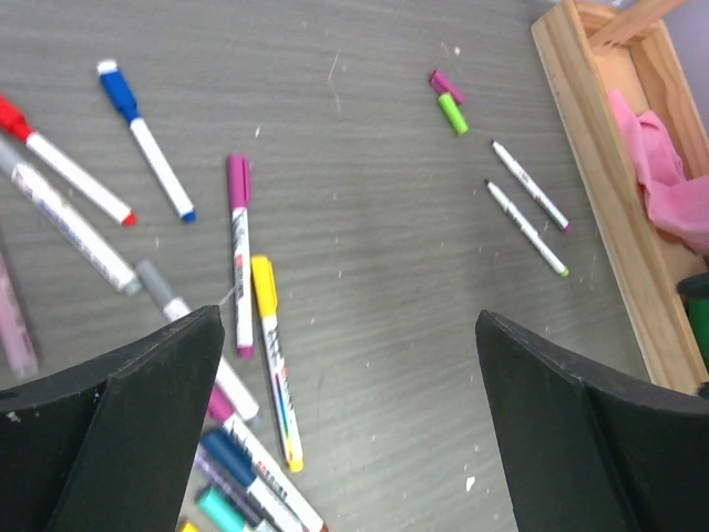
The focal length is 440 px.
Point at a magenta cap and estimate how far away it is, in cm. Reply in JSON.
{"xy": [439, 80], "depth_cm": 42.4}
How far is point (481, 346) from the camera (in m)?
0.14
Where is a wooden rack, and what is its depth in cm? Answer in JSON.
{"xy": [582, 38], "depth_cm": 49.2}
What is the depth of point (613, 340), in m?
0.48
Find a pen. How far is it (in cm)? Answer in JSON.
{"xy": [112, 78], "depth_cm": 27.3}
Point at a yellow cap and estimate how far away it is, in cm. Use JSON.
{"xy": [264, 282], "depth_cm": 29.3}
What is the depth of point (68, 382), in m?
0.08
